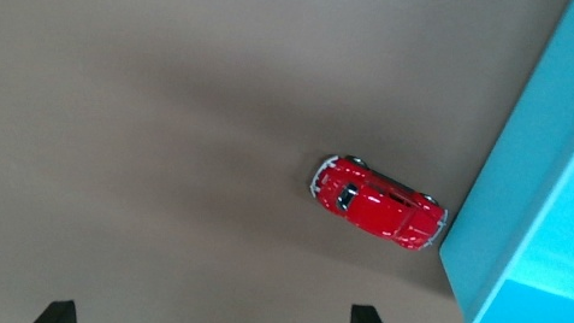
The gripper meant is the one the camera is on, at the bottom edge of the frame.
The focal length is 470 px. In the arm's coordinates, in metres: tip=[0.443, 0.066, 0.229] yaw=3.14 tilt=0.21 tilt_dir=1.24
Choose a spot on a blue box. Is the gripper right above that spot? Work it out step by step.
Blue box: at (567, 313)
Going straight down, the gripper lands at: (251, 130)
Error right in the picture ≈ 0.269 m
Error up in the picture ≈ -0.154 m
Picture right, in the arm's axes = (cos(yaw), sin(yaw)) = (cos(3.14), sin(3.14)) = (-1.000, 0.002)
Picture up, in the arm's axes = (-sin(yaw), cos(yaw)) = (-0.002, -1.000)
Move = error right × picture right + error up × picture up = 0.269 × (-1.000, 0.002) + (-0.154) × (-0.002, -1.000) = (-0.269, 0.155) m
New position = tip + move = (0.443, 0.066) + (-0.269, 0.155) = (0.174, 0.221) m
Length of the move = √((-0.269)² + 0.155²) = 0.310 m
Lined up (within 0.02 m)? 0.310 ≥ 0.02, so no
